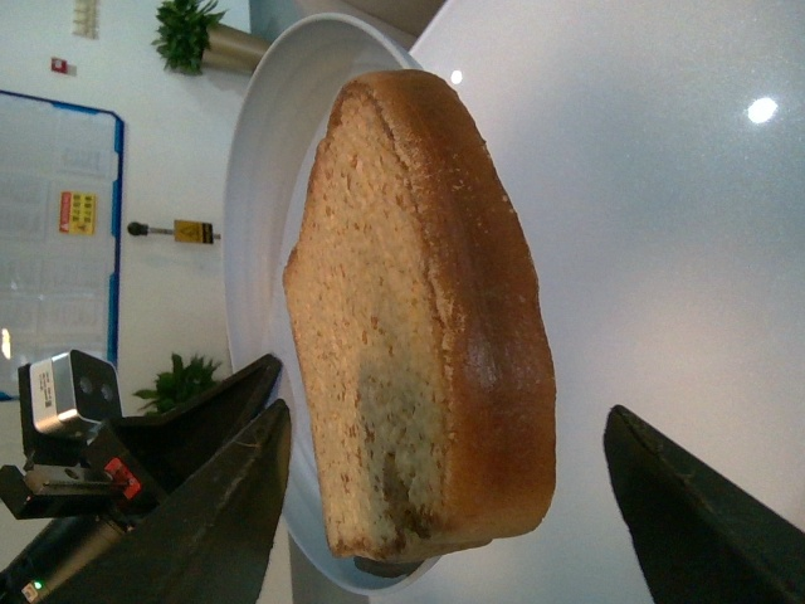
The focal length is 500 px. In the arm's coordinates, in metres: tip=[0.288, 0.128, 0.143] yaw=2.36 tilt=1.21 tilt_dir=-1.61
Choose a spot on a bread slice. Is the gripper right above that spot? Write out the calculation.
Bread slice: pixel (420, 339)
Where the gripper would land: (441, 420)
Error right in the image ≈ 0.016 m (measured in the arm's xy plane; from this camera angle, the point appears left of the landing spot)
Error up in the image ≈ 0.012 m
Image right, in the arm's axes = (cos(yaw), sin(yaw)) = (cos(2.36), sin(2.36)) = (-0.710, 0.704)
Image up, in the arm's axes = (-sin(yaw), cos(yaw)) = (-0.704, -0.710)
Move = error right * image right + error up * image up = 0.016 * (-0.710, 0.704) + 0.012 * (-0.704, -0.710) = (-0.020, 0.003) m
Goal = tip + move = (0.288, 0.128) + (-0.020, 0.003) = (0.268, 0.131) m
Length of the move = sqrt((-0.020)^2 + 0.003^2) = 0.02022 m
Lined up (within 0.02 m)? 0.02022 >= 0.02, so no
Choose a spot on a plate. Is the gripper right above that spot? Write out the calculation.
Plate: pixel (297, 81)
Where the gripper would land: (441, 420)
Error right in the image ≈ -0.090 m
Error up in the image ≈ 0.135 m
Image right, in the arm's axes = (cos(yaw), sin(yaw)) = (cos(2.36), sin(2.36)) = (-0.710, 0.704)
Image up, in the arm's axes = (-sin(yaw), cos(yaw)) = (-0.704, -0.710)
Move = error right * image right + error up * image up = -0.090 * (-0.710, 0.704) + 0.135 * (-0.704, -0.710) = (-0.031, -0.159) m
Goal = tip + move = (0.288, 0.128) + (-0.031, -0.159) = (0.257, -0.031) m
Length of the move = sqrt((-0.031)^2 + (-0.159)^2) = 0.162 m
Lined up (within 0.02 m)? 0.162 >= 0.02, so no
